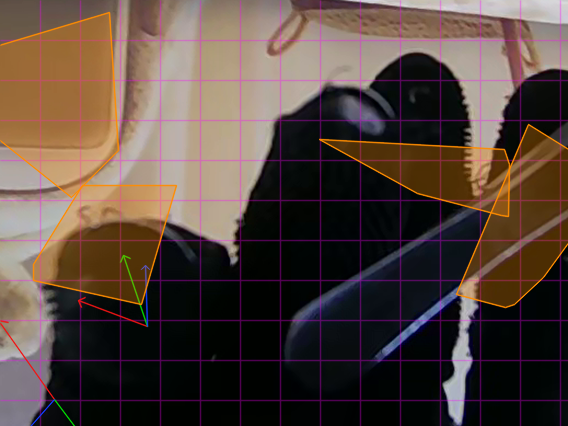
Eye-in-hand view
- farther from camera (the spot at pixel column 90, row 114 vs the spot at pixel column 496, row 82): the spot at pixel column 496, row 82
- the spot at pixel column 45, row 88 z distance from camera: 35.2cm
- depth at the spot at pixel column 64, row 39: 35.9cm
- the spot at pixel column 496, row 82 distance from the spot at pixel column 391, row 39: 8.4cm
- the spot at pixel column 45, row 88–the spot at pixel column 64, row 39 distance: 3.1cm
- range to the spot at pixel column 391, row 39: 40.3cm
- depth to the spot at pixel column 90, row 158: 35.0cm
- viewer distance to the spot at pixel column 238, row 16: 38.1cm
